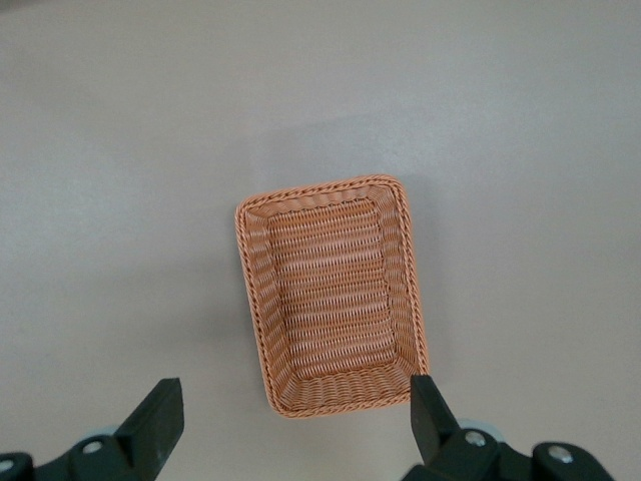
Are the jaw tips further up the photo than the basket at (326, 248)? No.
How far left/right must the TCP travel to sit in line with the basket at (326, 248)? 2 cm right, approximately.
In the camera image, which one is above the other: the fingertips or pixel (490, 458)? The fingertips appear above pixel (490, 458) in the camera image.
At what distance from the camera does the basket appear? It's about 60 cm away.
